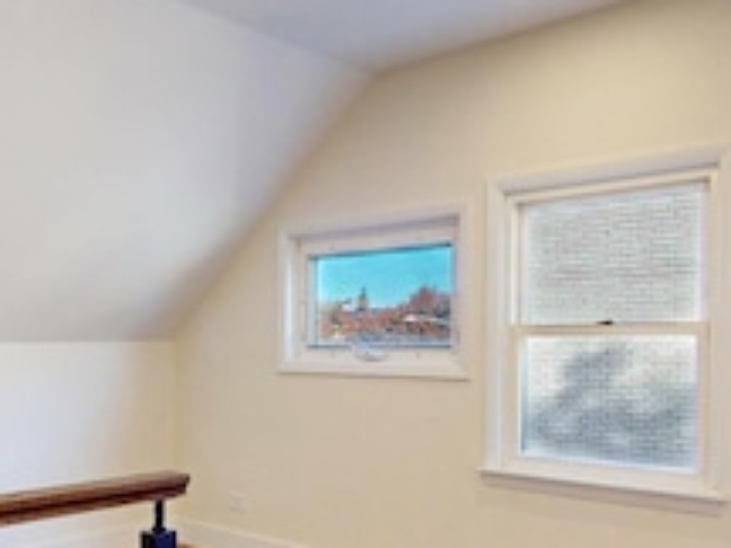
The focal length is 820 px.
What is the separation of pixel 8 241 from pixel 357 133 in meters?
1.73

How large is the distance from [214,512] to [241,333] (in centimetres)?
105

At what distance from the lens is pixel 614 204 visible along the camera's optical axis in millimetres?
3394

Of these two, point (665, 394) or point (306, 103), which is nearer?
point (665, 394)

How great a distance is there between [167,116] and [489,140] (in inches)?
53.7

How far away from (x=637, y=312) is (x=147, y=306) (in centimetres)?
248

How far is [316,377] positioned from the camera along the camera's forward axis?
4149mm

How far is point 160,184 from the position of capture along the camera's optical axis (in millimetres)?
3697

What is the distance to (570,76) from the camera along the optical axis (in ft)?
11.3

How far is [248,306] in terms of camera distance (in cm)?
447

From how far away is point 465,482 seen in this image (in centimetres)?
359

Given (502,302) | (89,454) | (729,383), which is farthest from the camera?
(89,454)

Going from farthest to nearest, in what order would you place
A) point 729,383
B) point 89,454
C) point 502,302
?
point 89,454 > point 502,302 > point 729,383

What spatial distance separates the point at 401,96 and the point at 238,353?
1.62 metres

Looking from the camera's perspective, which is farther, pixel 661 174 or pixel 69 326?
pixel 69 326

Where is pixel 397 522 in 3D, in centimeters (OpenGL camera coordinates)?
(12, -117, -378)

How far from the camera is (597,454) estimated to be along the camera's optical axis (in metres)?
3.36

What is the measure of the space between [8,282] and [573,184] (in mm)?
2477

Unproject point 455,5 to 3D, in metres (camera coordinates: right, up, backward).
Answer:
(0.30, 1.00, -3.27)

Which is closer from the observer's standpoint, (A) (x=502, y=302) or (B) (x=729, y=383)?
(B) (x=729, y=383)

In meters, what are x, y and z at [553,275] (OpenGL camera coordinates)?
(0.74, -0.03, -3.54)

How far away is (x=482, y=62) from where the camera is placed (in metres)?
3.68

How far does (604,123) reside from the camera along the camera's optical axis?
3.36 m
